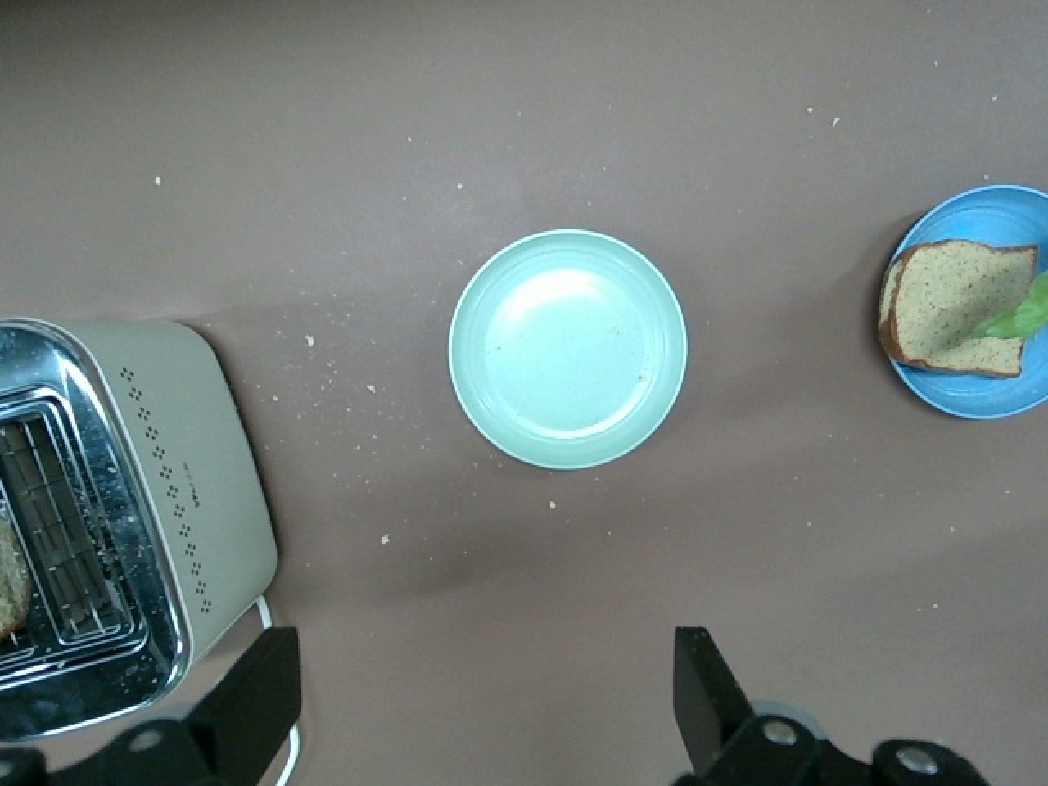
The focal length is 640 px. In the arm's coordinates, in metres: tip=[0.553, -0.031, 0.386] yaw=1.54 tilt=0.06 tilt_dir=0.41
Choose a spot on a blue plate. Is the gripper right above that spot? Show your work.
Blue plate: at (569, 339)
Going straight down, the gripper lands at: (506, 409)
Offset right in the picture ≈ 0.055 m
Offset up in the picture ≈ 0.059 m
Picture right, in the arm's axes = (cos(yaw), sin(yaw)) = (cos(1.54), sin(1.54)) = (0.031, 1.000)
Picture up, in the arm's axes = (-sin(yaw), cos(yaw)) = (-1.000, 0.031)
Move = offset right × picture right + offset up × picture up = 0.055 × (0.031, 1.000) + 0.059 × (-1.000, 0.031) = (-0.057, 0.057) m
New position = tip + move = (0.553, -0.031) + (-0.057, 0.057) = (0.496, 0.026) m
Length of the move = √((-0.057)² + 0.057²) = 0.081 m
Lined up (within 0.02 m)? 0.081 ≥ 0.02, so no
